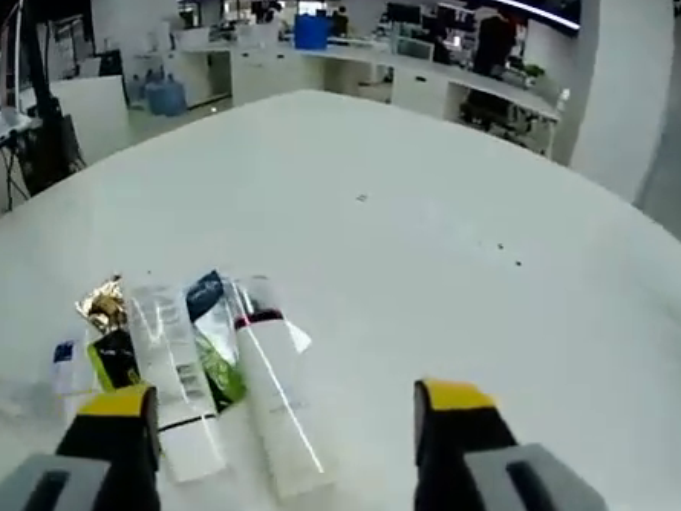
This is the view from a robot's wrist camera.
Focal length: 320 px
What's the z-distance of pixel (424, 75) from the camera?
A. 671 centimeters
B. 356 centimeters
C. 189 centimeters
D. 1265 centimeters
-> C. 189 centimeters
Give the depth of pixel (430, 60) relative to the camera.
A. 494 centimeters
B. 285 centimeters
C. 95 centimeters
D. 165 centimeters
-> B. 285 centimeters
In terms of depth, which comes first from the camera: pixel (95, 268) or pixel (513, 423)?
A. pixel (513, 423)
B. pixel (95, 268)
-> A. pixel (513, 423)
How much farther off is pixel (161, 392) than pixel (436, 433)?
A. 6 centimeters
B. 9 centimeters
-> B. 9 centimeters
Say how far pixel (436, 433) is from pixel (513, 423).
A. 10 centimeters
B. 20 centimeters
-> B. 20 centimeters
